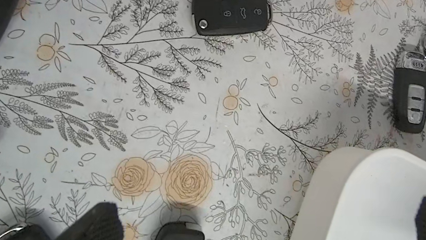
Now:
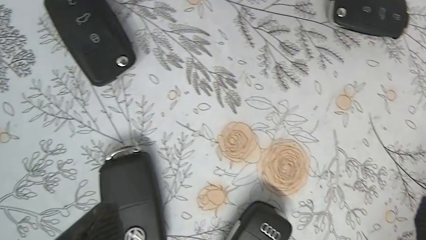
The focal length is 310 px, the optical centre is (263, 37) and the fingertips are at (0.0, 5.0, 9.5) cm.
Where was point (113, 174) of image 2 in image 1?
out of view
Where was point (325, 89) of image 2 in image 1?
[210, 97]
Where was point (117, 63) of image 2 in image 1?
out of view
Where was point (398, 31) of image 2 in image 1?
[265, 23]
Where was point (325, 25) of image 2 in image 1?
[195, 37]
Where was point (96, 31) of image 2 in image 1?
out of view
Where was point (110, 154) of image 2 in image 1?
out of view
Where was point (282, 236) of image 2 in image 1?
out of view
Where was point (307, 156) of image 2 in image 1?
[207, 163]
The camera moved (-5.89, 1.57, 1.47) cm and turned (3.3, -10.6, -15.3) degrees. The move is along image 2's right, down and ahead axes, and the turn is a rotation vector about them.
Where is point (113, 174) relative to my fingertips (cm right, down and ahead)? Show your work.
Match in image 1: out of view, so can't triangulate
Estimated depth ≈ 19.5 cm
Right of the camera ≈ -9.5 cm
Down from the camera ≈ 8.0 cm
From the fingertips = (right, down, depth) - fingertips = (-9.5, 8.0, 19.5) - (0.0, 5.0, 9.5) = (-9.5, 3.0, 10.0) cm
Between the fingers? no
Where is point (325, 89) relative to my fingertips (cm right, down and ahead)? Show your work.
Match in image 1: (210, 97)
Lens distortion: small
With the camera's turn undone = (210, 97) rotated by (-3.3, 10.6, 15.3) degrees = (251, 106)
Disparity in x = 251 - 325 = -74 px
Pixels from centre = 251 - 263 = -12 px
Depth = (focal length × move right - pixels from centre × move ahead) / disparity = (310 × (-5.89) - (-12) × 1.47) / (-74) = (-1825.9 - (-17.64)) / (-74) = -1808.26 / (-74) = 24.4 cm
Right of the camera ≈ 4.9 cm
Down from the camera ≈ 3.8 cm
From the fingertips = (right, down, depth) - fingertips = (4.9, 3.8, 24.4) - (0.0, 5.0, 9.5) = (4.9, -1.2, 14.9) cm
Between the fingers? no
